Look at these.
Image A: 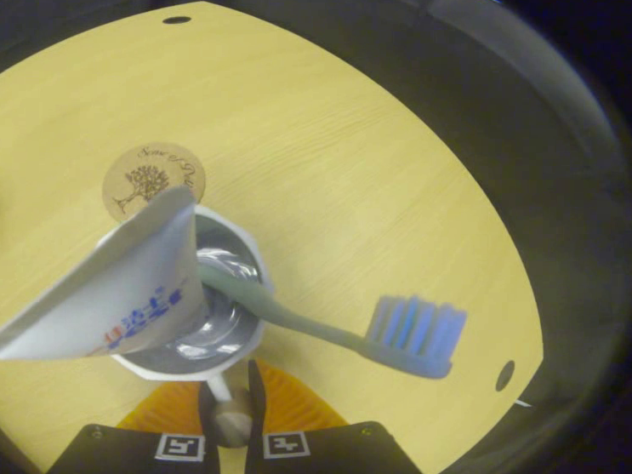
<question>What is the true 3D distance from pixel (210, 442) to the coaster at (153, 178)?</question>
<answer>22.0 cm</answer>
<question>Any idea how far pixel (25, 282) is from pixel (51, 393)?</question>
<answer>11.7 cm</answer>
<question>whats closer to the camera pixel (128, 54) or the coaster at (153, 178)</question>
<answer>the coaster at (153, 178)</answer>
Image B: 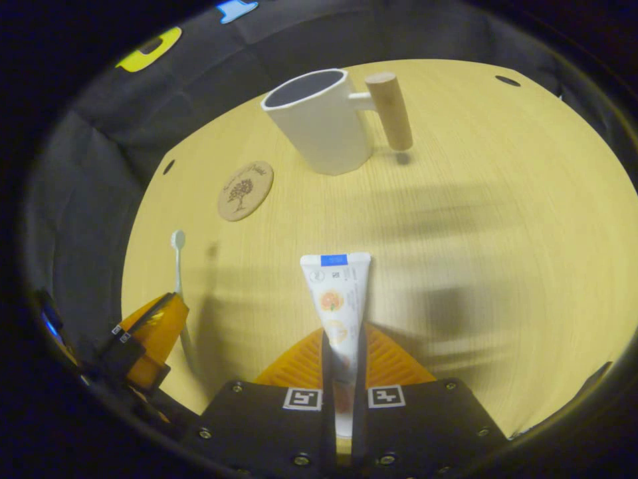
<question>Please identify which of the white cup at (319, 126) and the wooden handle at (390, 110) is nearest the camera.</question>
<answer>the wooden handle</answer>
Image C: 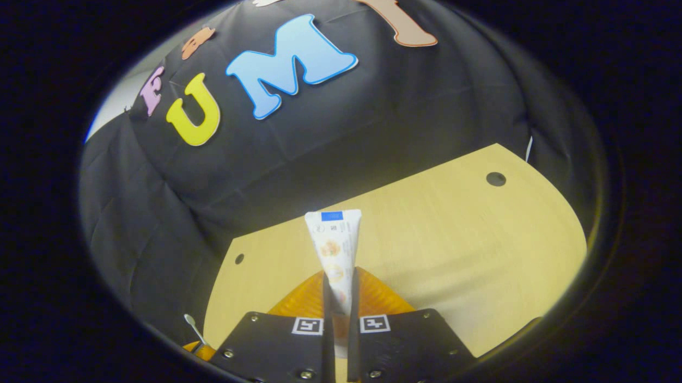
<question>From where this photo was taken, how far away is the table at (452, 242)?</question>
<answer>25.8 cm</answer>
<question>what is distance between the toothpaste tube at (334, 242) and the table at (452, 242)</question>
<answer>25.5 cm</answer>
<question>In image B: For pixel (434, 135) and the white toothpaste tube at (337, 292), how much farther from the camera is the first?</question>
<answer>3.5 cm</answer>
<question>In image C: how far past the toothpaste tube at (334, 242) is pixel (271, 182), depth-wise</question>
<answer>44.7 cm</answer>
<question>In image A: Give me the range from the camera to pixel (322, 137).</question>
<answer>27.1 cm</answer>
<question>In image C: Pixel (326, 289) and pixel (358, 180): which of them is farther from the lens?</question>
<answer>pixel (358, 180)</answer>
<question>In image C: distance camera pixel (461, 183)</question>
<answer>35.5 cm</answer>
